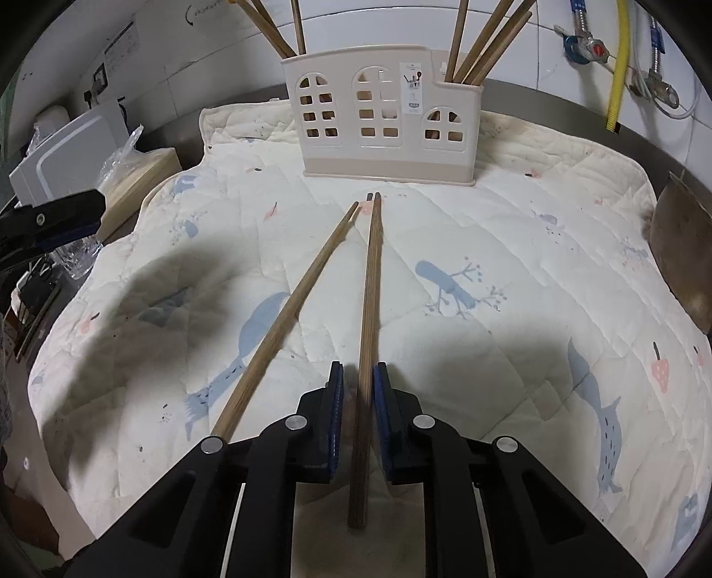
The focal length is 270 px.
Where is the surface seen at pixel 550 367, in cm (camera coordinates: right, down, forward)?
(10.3, 3.4, 11.4)

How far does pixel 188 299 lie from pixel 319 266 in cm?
10.3

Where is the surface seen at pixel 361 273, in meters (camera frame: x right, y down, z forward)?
(0.004, -0.018, 0.173)

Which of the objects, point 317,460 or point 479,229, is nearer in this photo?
point 317,460

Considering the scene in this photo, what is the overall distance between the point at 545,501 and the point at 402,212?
0.213 metres

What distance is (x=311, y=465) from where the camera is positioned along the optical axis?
0.209 ft

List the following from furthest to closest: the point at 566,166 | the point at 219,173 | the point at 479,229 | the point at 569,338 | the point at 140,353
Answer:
the point at 219,173
the point at 566,166
the point at 479,229
the point at 140,353
the point at 569,338

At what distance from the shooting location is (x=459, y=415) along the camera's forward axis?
0.355ft

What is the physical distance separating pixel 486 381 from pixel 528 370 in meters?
0.026

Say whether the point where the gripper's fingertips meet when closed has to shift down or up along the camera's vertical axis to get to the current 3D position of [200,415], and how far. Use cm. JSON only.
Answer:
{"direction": "down", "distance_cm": 2.3}

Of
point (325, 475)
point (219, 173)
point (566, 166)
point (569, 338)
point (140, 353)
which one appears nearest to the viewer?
point (325, 475)

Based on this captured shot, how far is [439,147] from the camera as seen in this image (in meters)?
0.221

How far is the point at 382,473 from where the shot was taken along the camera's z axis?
0.096 metres

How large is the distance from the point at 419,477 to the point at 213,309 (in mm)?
159

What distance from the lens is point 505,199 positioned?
22.6 cm

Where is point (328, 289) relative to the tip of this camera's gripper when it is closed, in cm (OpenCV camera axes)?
(-1.7, -4.5, 3.7)

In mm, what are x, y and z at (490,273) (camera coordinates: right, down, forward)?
(88, -19, 163)

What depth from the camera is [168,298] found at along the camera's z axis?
180 mm

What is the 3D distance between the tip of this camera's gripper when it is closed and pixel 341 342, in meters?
0.022

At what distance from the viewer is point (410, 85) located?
179 mm

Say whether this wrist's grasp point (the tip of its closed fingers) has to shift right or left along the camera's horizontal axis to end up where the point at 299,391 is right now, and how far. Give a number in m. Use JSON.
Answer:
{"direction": "left", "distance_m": 0.028}

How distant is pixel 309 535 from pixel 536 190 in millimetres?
346

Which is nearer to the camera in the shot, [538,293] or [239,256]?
[538,293]

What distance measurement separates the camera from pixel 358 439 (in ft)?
0.347

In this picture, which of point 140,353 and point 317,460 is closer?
point 317,460

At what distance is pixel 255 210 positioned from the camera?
9.76 inches

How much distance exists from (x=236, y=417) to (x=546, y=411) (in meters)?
0.149
